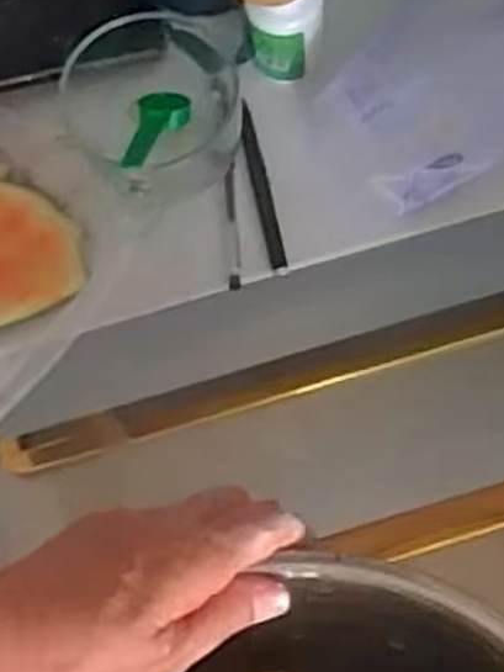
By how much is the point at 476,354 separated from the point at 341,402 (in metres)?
0.15

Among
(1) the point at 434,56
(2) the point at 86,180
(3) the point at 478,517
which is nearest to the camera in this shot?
(3) the point at 478,517

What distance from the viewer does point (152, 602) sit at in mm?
352

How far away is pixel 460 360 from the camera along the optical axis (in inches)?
40.46

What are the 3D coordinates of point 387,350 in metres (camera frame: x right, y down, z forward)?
(0.129, 0.014, 0.928)

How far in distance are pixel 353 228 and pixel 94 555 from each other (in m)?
0.31

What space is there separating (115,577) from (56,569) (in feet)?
0.08

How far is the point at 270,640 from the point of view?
465mm

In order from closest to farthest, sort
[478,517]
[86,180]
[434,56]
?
[478,517] → [434,56] → [86,180]

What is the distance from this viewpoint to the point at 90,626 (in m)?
0.35

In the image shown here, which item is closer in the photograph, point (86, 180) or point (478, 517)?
point (478, 517)

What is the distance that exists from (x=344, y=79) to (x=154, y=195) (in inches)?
5.53

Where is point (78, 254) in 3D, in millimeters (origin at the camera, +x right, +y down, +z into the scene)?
(-108, -51, 621)

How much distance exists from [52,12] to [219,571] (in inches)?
18.79

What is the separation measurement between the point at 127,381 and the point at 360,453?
0.39 metres

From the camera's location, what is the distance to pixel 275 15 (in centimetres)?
59.4

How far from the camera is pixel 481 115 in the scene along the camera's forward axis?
57.6cm

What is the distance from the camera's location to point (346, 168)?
59.8 cm

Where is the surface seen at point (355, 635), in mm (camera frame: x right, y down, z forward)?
(48, 136, 451)

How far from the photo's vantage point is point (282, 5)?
585 mm

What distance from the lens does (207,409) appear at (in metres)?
0.91
